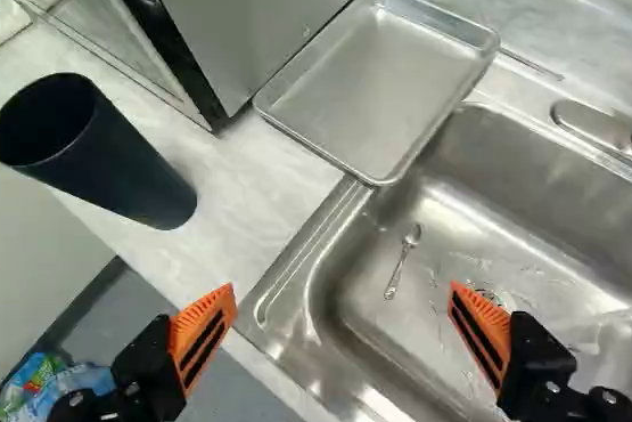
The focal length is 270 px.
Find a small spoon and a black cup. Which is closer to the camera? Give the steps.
Small spoon: at (411, 238), depth ≈ 54.6 cm
Black cup: at (57, 132), depth ≈ 23.9 cm
Depths: 23.9 < 54.6
Closer to the camera: black cup
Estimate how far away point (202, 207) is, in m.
0.354
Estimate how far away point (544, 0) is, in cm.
36.4
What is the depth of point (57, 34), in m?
0.460
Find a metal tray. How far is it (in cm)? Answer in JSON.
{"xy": [372, 84], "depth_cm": 41.5}
